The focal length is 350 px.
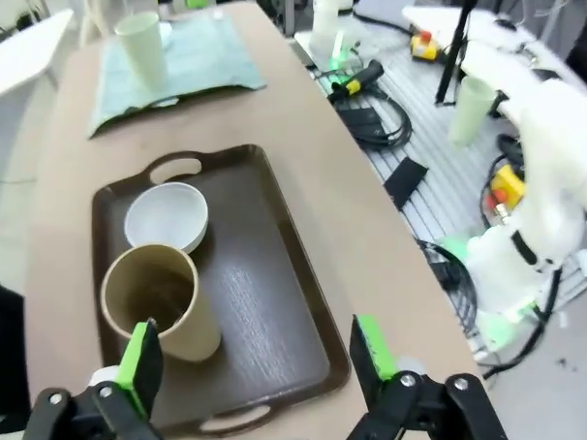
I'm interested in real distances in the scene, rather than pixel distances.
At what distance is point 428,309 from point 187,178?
41.0cm

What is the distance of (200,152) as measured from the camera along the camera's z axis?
1.764 feet

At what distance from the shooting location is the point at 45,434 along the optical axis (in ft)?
0.205

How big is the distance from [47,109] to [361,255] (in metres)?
2.704

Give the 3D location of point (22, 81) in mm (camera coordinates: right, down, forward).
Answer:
(-848, -445, 813)

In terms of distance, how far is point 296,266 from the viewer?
0.456 m

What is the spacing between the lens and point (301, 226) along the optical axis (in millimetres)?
502

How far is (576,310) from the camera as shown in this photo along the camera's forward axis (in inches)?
22.10

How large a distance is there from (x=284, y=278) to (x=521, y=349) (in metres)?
0.455

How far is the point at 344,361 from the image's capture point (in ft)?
1.234

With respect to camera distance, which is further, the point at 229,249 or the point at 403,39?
the point at 403,39

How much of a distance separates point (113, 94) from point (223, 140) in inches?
12.07

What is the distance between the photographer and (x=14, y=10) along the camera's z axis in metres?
2.548

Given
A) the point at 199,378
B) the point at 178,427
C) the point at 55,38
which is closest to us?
the point at 178,427

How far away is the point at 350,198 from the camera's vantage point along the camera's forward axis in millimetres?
528

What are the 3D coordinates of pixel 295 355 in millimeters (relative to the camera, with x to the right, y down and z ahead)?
(4, 161, 398)

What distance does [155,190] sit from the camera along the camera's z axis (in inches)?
18.28

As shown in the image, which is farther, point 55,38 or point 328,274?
point 55,38

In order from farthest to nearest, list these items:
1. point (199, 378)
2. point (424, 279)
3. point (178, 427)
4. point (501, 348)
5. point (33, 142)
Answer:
1. point (33, 142)
2. point (501, 348)
3. point (424, 279)
4. point (199, 378)
5. point (178, 427)

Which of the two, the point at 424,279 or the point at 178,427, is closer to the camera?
the point at 178,427

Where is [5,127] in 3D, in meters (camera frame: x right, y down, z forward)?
(-2.271, -0.756, 2.048)

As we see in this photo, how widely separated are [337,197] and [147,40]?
45.6cm

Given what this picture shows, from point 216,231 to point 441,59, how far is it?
95.2cm
